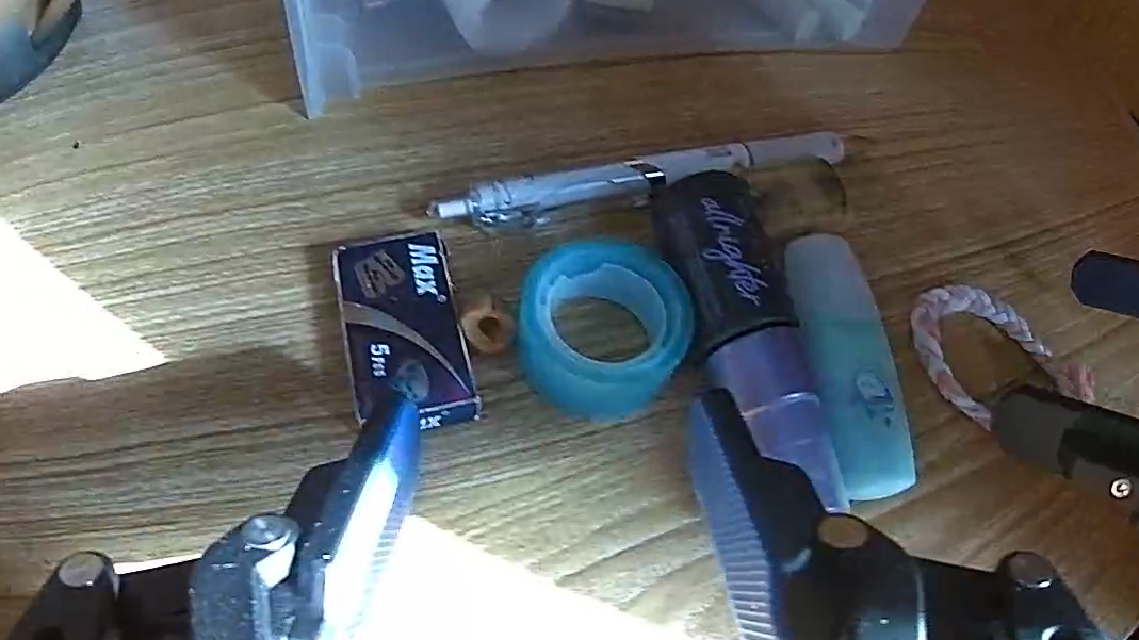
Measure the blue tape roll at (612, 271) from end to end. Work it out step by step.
Actual size ≈ 4.2 cm
Edges: (605, 240), (605, 419)
Size in pixels = 419 - 240 = 179 px
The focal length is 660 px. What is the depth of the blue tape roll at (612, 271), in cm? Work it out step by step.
Depth = focal length · actual size / size in pixels = 660 · 4.2 / 179 = 15.5 cm
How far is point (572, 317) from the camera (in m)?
0.161
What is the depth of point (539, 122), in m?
0.205
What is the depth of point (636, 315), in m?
0.159
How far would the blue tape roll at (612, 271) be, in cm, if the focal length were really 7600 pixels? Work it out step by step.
Depth = focal length · actual size / size in pixels = 7600 · 4.2 / 179 = 178.3 cm
